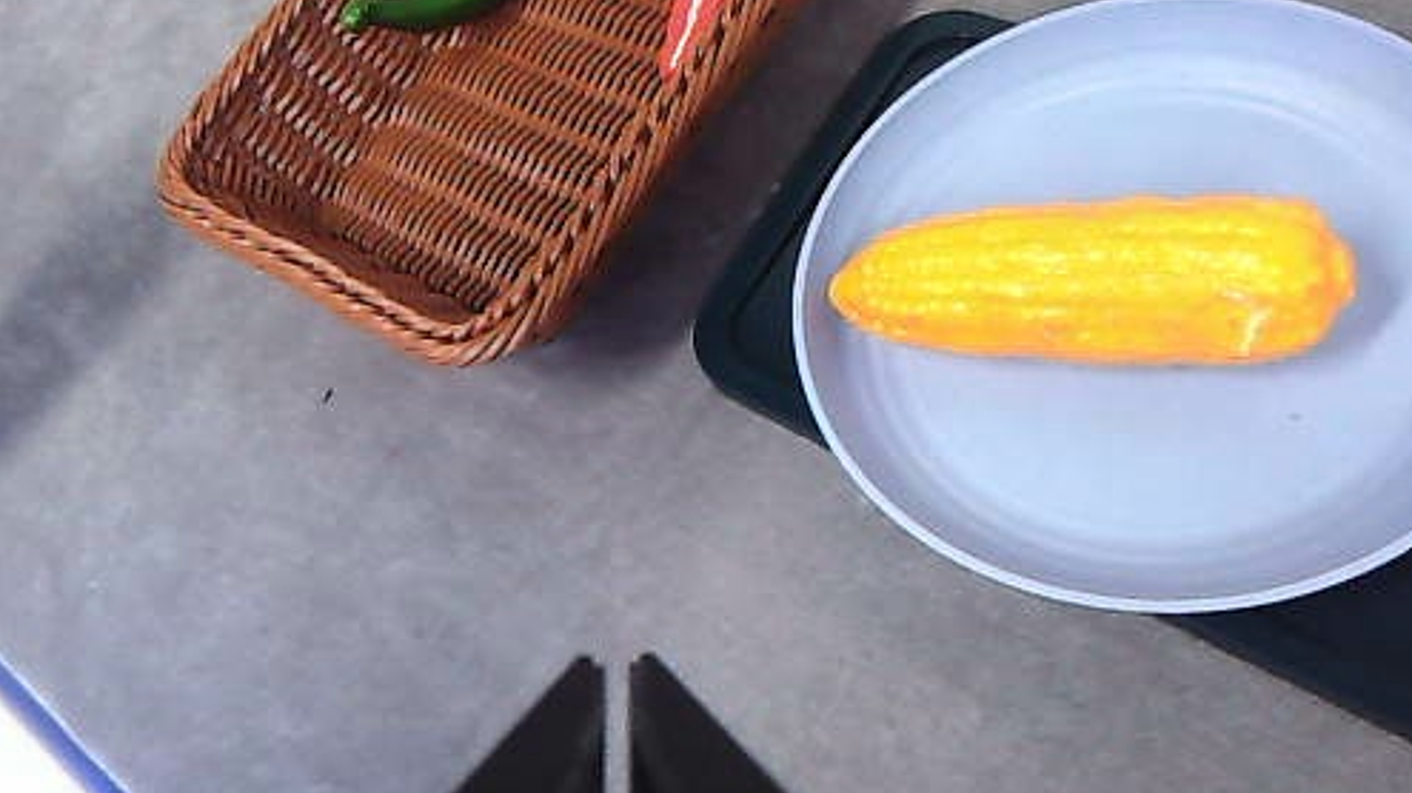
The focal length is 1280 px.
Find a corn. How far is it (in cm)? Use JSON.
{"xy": [1093, 278], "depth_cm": 34.5}
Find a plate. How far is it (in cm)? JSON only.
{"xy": [1159, 474], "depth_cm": 35.8}
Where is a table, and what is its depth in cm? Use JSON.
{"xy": [249, 534], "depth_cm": 47.3}
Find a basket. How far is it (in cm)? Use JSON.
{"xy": [386, 175], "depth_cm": 51.9}
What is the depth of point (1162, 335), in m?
0.34
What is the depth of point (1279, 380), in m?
0.36
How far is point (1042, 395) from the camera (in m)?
0.38
